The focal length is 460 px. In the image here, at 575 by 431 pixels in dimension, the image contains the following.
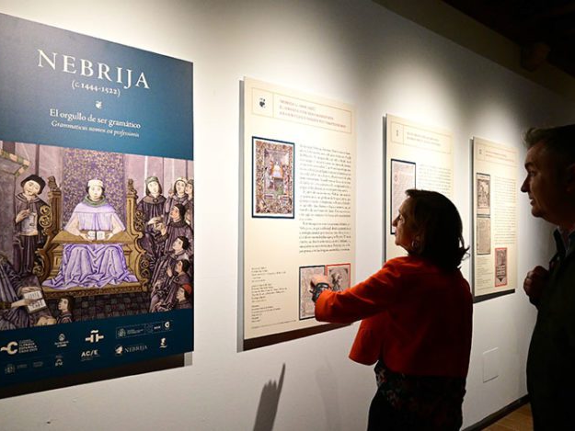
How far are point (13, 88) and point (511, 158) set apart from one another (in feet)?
12.6

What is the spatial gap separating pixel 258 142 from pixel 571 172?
1.27 m

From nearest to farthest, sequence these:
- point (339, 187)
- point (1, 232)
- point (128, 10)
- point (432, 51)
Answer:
point (1, 232), point (128, 10), point (339, 187), point (432, 51)

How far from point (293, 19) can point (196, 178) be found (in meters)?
1.01

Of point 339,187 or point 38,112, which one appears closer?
point 38,112

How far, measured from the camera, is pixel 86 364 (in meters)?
1.61

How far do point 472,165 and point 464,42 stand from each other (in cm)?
95

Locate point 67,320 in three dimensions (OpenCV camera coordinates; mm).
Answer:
(-732, 350, 1570)

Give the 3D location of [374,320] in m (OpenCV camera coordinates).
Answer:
(0.37, 0.45, 1.95)

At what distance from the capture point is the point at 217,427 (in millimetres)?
1979

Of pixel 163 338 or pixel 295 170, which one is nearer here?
pixel 163 338

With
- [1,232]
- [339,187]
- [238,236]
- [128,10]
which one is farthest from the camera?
[339,187]

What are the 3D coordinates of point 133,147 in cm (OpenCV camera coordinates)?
(-57, -25, 174)

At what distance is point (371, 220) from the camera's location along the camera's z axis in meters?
2.75

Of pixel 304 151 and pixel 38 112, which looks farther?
pixel 304 151

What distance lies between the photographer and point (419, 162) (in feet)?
9.95

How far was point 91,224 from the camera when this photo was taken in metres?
1.63

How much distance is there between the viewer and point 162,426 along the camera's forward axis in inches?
71.7

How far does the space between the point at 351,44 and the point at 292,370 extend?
1.83 m

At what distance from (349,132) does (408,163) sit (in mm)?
597

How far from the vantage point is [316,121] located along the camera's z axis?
238 cm

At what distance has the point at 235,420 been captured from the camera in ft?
6.70

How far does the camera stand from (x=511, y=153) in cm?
405
